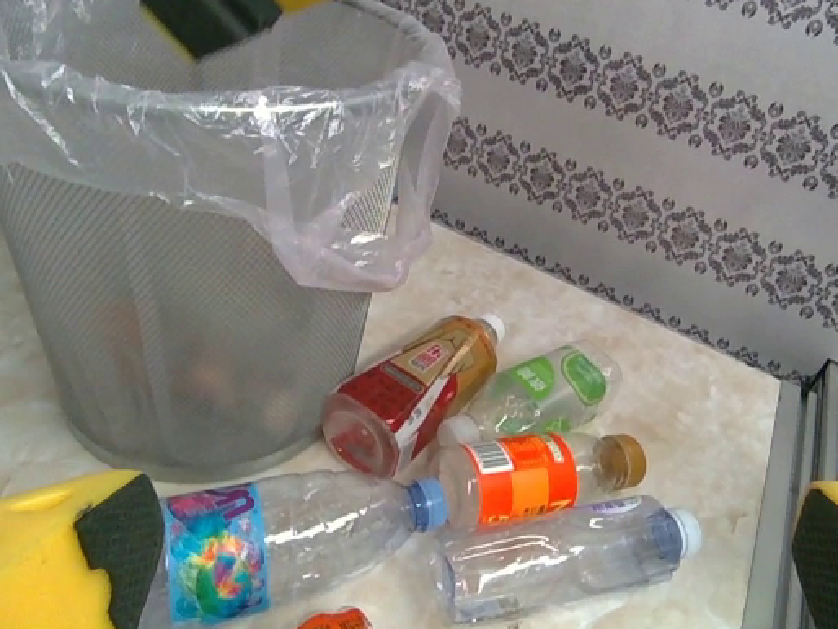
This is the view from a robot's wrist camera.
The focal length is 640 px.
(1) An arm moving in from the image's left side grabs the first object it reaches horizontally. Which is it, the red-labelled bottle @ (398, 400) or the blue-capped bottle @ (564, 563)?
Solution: The red-labelled bottle.
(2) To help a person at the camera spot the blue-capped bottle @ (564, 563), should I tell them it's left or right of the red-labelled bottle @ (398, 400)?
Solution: Right.
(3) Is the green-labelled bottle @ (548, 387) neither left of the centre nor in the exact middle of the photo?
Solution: Yes.
